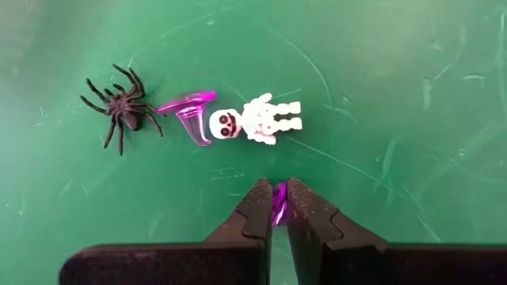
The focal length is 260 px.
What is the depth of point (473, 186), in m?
0.11
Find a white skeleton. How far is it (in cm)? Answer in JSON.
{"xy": [256, 121], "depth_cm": 9.9}
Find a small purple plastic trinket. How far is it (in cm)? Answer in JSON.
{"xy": [187, 106], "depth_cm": 10.0}
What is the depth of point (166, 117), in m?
0.11
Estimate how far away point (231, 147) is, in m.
0.11
